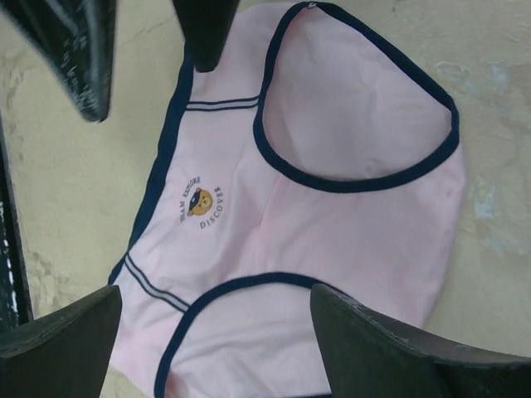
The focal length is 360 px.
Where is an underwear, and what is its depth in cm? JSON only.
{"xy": [306, 182], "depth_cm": 24.3}
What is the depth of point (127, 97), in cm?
31.3
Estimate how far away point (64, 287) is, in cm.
31.5
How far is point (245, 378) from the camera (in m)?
0.243
